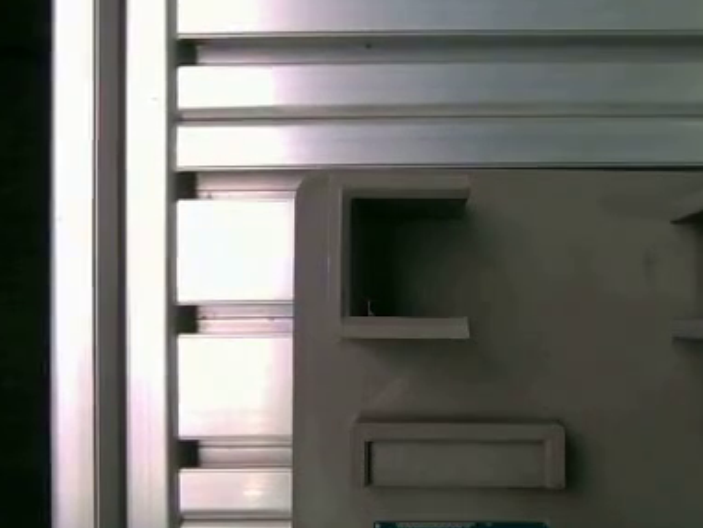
- Which is nearer to the camera, would you say: the grey tray seen at (x=639, y=398) or the surface at (x=30, y=170)?
- the grey tray seen at (x=639, y=398)
- Which is nearer to the camera, would you say: the surface at (x=45, y=409) or the surface at (x=641, y=186)?
- the surface at (x=641, y=186)
- From the camera, how far is the surface at (x=280, y=304)? (Unit: inches) Round it.
- approximately 9 inches
- Give me the range from the camera to the surface at (x=63, y=517). (Unit: inches) Round it.
- approximately 9 inches
- is the camera less than 6 inches away from the surface at (x=293, y=39)
Yes or no?
- no
- For this image, is the surface at (x=284, y=276) less than 4 inches away from the camera? Yes or no?
- no
- Roughly how far is the surface at (x=280, y=304) from the surface at (x=641, y=186) in the actual scene? (Unit: inches) Round it.
- approximately 4 inches
